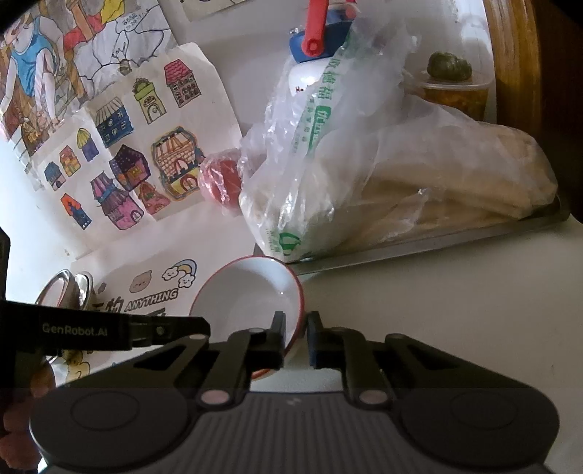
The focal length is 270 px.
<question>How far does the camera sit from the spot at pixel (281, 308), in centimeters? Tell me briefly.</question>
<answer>From the viewpoint of this photo, the spot at pixel (281, 308) is 16.3 centimeters away.</answer>
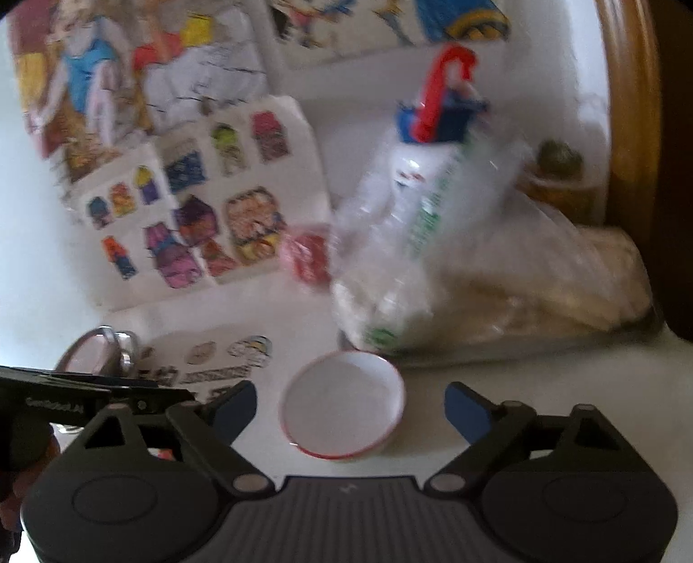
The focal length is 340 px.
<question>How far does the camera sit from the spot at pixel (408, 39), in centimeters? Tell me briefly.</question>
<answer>From the viewpoint of this photo, the spot at pixel (408, 39) is 28.2 centimeters away.</answer>
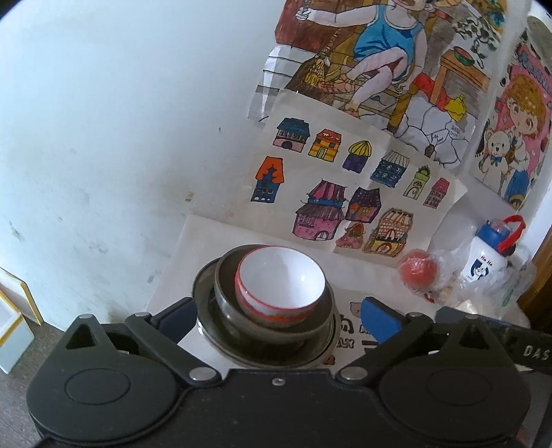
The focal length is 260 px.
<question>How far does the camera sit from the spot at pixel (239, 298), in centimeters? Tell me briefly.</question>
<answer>From the viewpoint of this photo, the spot at pixel (239, 298) is 22.7 centimeters away.</answer>
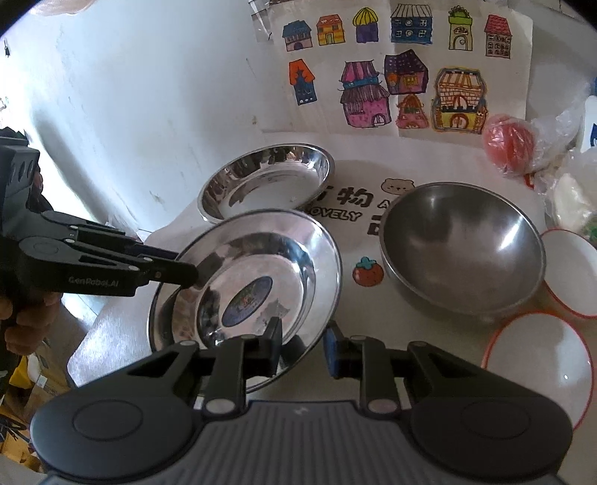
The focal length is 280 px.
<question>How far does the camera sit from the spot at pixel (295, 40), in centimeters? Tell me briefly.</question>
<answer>From the viewpoint of this photo, the spot at pixel (295, 40) is 31.6 centimeters away.</answer>
